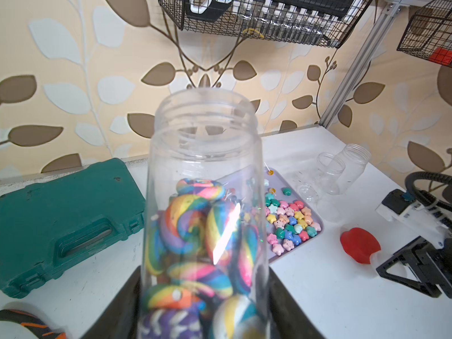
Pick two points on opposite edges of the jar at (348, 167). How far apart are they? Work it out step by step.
Real size ≈ 8.1 cm
Edge pixels: (335, 155), (358, 177)
Size in the image = √((358 - 335)² + (177 - 155)²) = 32 px
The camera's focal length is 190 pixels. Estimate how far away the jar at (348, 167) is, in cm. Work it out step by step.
Depth = focal length × real size / size in the image = 190 × 8.1 / 32 = 48.1 cm
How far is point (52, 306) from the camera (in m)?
0.310
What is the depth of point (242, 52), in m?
0.512
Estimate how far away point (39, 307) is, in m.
0.308
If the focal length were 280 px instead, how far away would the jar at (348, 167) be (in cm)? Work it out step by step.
Depth = focal length × real size / size in the image = 280 × 8.1 / 32 = 70.9 cm
